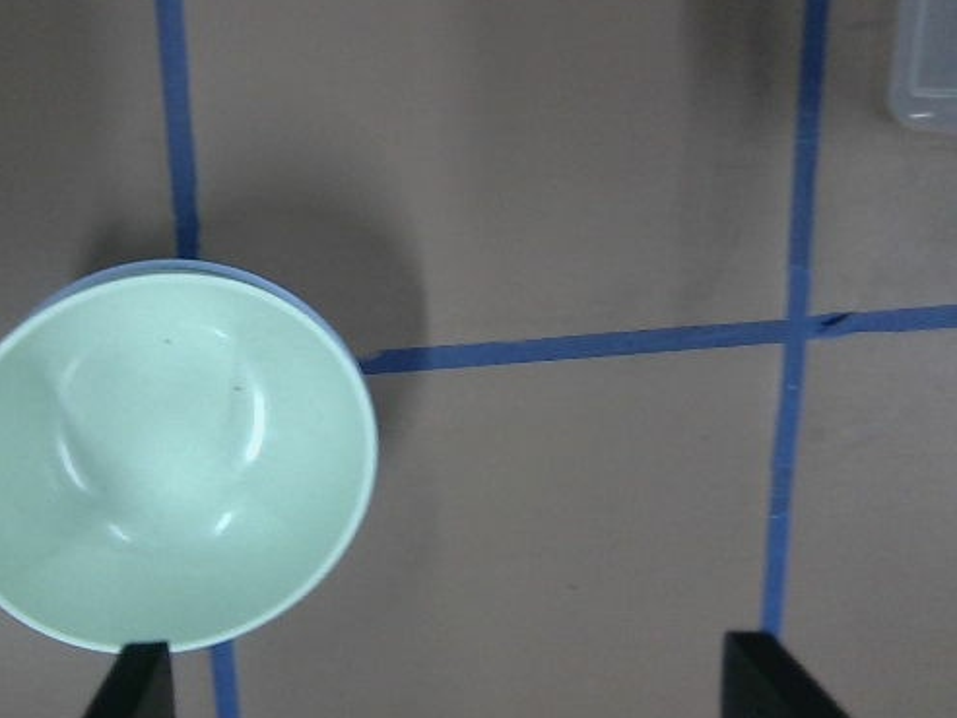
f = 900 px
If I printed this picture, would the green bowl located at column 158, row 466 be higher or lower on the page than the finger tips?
The green bowl located at column 158, row 466 is higher in the picture.
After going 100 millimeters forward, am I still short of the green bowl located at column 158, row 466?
Yes.
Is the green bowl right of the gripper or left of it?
Compared with the jaws, the green bowl is off to the left.
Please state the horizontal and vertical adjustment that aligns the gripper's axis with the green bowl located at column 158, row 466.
The alignment correction needed for the green bowl located at column 158, row 466 in gripper coordinates is 104 millimeters left and 24 millimeters down.
